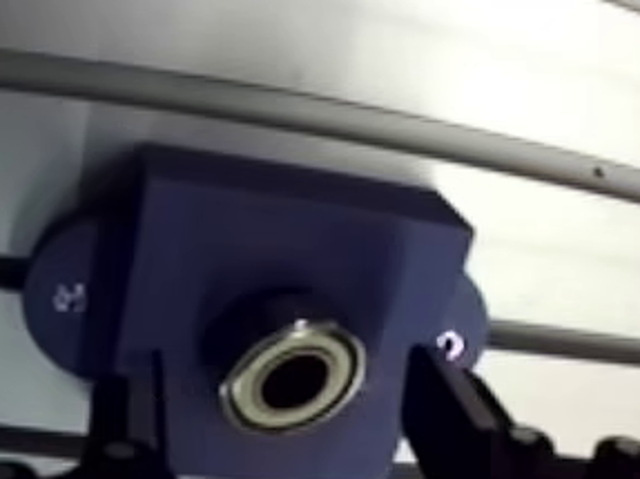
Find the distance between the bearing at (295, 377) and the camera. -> Approximately 18.9 centimetres
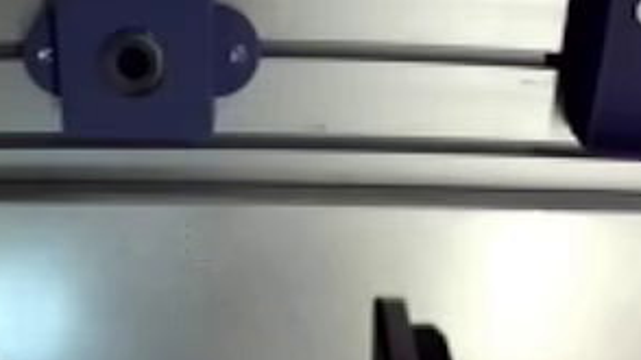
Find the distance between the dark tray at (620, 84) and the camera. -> Approximately 41.9 centimetres
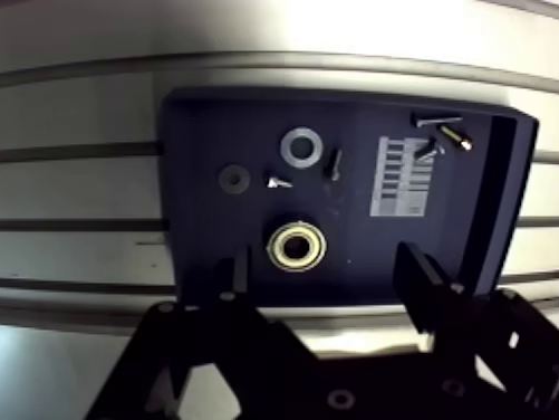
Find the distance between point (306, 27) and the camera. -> Approximately 21.5 centimetres
